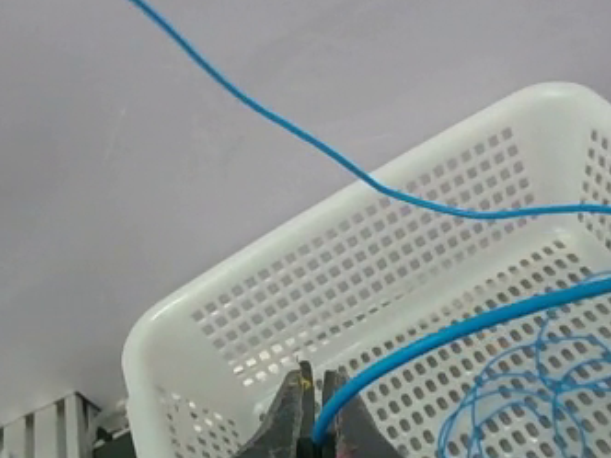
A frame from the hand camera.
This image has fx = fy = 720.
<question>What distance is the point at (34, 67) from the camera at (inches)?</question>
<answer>16.2 in</answer>
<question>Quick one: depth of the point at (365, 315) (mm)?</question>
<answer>517 mm</answer>
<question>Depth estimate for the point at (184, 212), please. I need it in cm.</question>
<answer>50.2 cm</answer>
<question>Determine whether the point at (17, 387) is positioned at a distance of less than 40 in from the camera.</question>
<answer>Yes</answer>
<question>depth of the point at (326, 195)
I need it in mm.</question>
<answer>521 mm</answer>
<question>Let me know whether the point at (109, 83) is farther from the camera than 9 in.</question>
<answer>Yes</answer>
